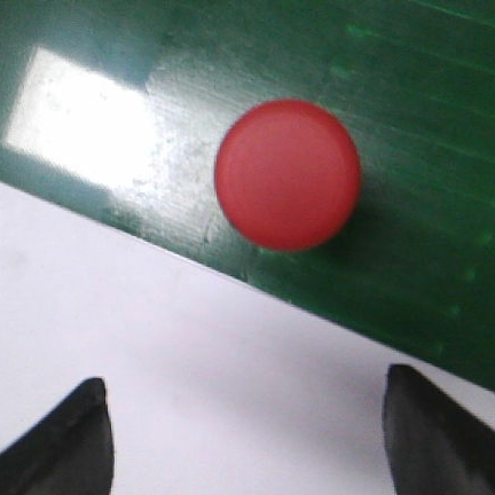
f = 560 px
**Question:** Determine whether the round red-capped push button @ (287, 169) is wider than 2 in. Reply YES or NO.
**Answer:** NO

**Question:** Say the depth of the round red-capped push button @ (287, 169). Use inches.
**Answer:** I'd estimate 3.8 in.

